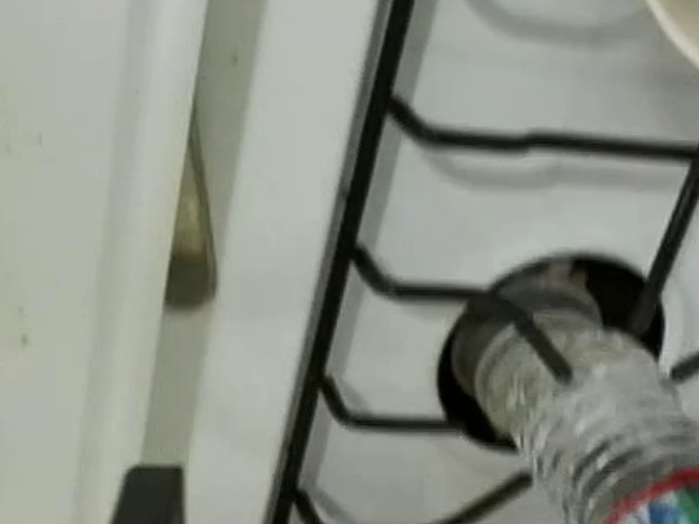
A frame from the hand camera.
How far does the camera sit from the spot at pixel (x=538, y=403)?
I'd say 472 millimeters.

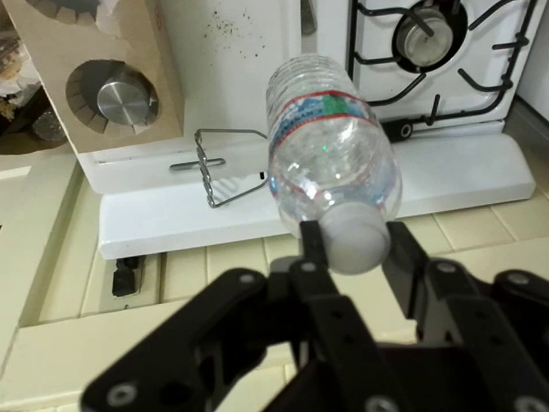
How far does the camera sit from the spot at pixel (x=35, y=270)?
I'd say 576 millimeters.

